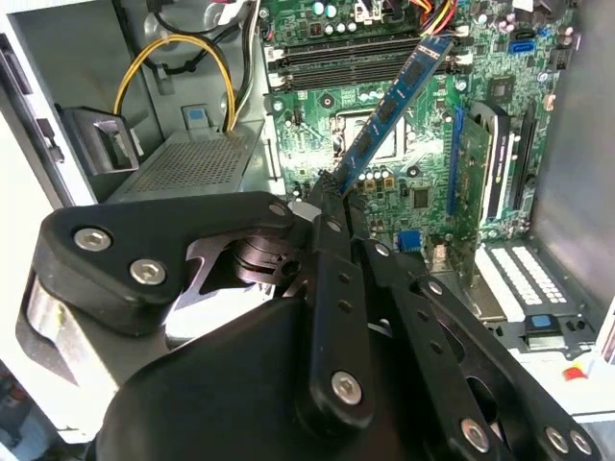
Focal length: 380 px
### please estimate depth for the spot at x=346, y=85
Estimated at 320 mm.

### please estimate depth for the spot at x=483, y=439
Estimated at 66 mm.

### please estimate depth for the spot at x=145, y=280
Estimated at 70 mm.

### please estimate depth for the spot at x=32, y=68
Estimated at 178 mm.

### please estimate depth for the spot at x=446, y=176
Estimated at 363 mm.

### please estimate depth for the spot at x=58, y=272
Estimated at 68 mm.

